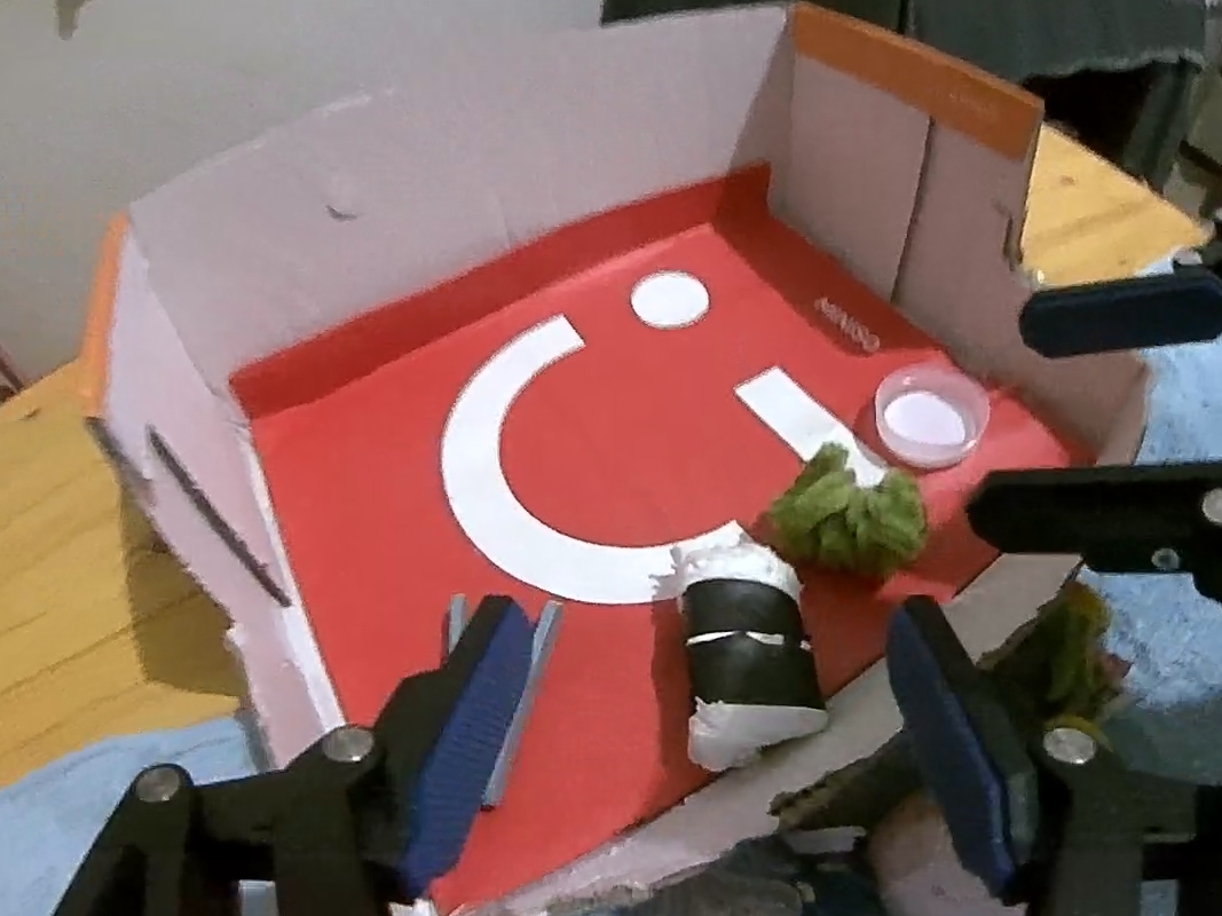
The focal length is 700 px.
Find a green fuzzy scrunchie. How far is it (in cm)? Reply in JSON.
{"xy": [850, 511], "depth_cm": 19.2}
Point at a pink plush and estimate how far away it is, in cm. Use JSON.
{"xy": [936, 883], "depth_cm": 12.6}
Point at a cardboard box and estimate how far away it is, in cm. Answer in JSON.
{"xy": [478, 150], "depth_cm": 23.2}
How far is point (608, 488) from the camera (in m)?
0.230
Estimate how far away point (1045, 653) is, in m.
0.178
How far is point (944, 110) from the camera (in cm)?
22.7
